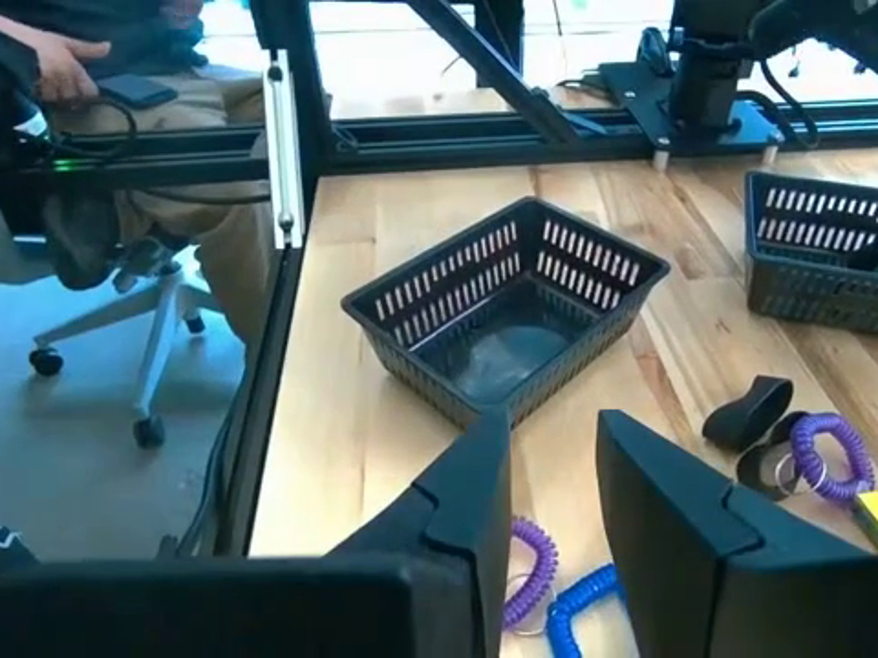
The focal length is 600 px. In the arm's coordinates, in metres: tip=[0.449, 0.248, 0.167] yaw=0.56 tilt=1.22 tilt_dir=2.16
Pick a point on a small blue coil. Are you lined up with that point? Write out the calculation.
Small blue coil: at (595, 585)
Where the gripper would land, going straight down: below the image
Gap right in the image ≈ 0.016 m
Gap up in the image ≈ 0.049 m
Image right, in the arm's axes = (cos(yaw), sin(yaw)) = (cos(0.56), sin(0.56)) = (0.847, 0.531)
Image up, in the arm's axes = (-sin(yaw), cos(yaw)) = (-0.531, 0.847)
Move = gap right × image right + gap up × image up = 0.016 × (0.847, 0.531) + 0.049 × (-0.531, 0.847) = (-0.012, 0.050) m
Goal = tip + move = (0.449, 0.248) + (-0.012, 0.050) = (0.437, 0.298) m
Distance to move = √((-0.012)² + 0.050²) = 0.051 m
Lined up (within 0.02 m)? 0.051 ≥ 0.02, so no
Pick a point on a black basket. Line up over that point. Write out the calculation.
Black basket: at (492, 317)
Where the gripper would land, going straight down: below the image
Gap right in the image ≈ -0.032 m
Gap up in the image ≈ 0.228 m
Image right, in the arm's axes = (cos(yaw), sin(yaw)) = (cos(0.56), sin(0.56)) = (0.847, 0.531)
Image up, in the arm's axes = (-sin(yaw), cos(yaw)) = (-0.531, 0.847)
Move = gap right × image right + gap up × image up = -0.032 × (0.847, 0.531) + 0.228 × (-0.531, 0.847) = (-0.148, 0.176) m
Goal = tip + move = (0.449, 0.248) + (-0.148, 0.176) = (0.301, 0.424) m
Distance to move = √((-0.148)² + 0.176²) = 0.230 m
Lined up already (within 0.02 m)? 0.230 ≥ 0.02, so no
